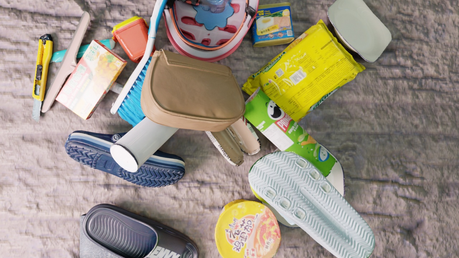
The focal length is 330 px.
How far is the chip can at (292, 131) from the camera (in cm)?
71.6
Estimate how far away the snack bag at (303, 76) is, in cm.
75.6
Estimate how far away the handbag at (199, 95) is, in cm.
65.5
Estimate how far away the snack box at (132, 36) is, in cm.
72.7
